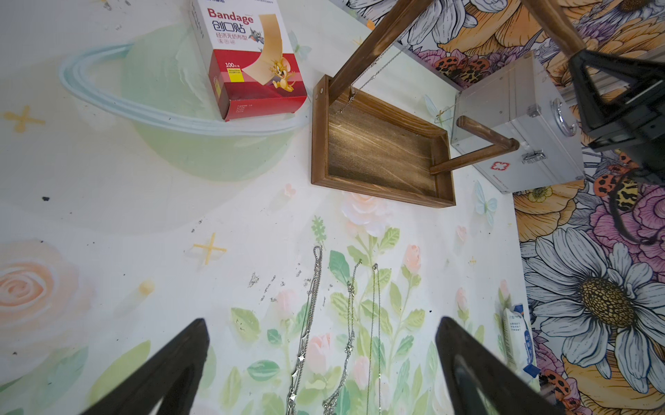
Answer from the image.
jaw alignment to the bandage box at pixel (246, 48) (millimeters; use signs: + is right and up)	(-93, 114)
sideways move to the jewelry display stand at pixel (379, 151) (millimeters; positive means right)	99
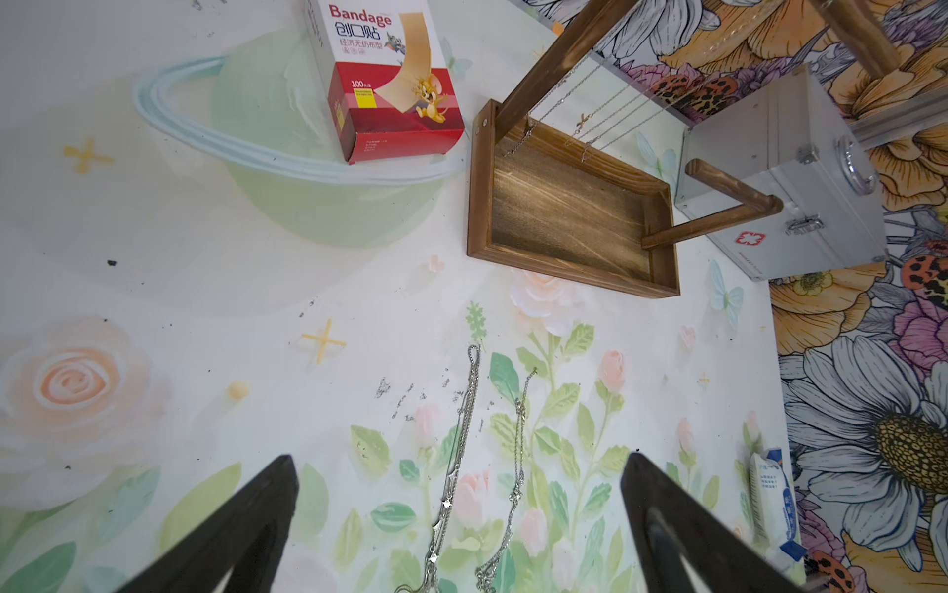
jaw alignment to the bandage box at pixel (380, 58) (millimeters; count right and up as positive)	(-69, 122)
